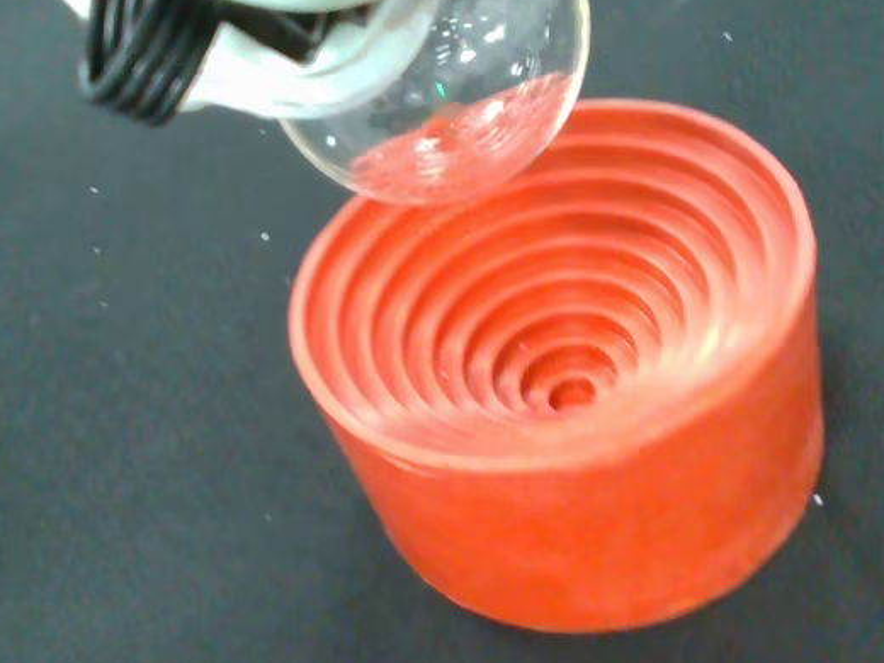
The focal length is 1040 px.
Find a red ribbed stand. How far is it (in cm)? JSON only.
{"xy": [561, 369], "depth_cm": 21.9}
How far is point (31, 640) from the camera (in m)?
0.230
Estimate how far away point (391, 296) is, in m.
0.213
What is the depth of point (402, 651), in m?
0.201
